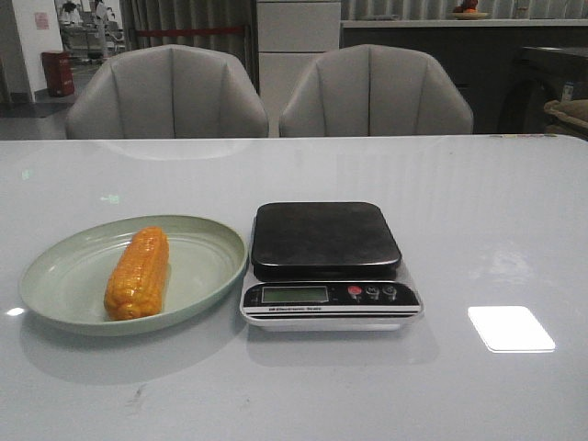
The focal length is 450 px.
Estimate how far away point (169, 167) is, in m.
0.79
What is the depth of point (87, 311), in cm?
38.6
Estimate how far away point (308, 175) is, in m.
0.75
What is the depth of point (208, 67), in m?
1.20
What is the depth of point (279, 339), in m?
0.36
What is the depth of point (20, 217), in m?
0.59
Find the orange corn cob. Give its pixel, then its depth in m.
(137, 283), 0.351 m
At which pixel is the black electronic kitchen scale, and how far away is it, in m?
(320, 265), 0.397 m
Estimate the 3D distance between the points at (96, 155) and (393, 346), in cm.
71.6
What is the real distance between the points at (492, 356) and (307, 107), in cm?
91.2
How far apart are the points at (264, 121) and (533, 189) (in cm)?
65.1
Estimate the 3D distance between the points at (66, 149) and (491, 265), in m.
0.81
